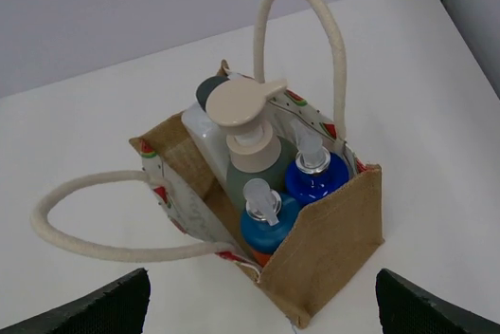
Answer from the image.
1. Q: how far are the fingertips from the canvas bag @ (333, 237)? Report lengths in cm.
19.2 cm
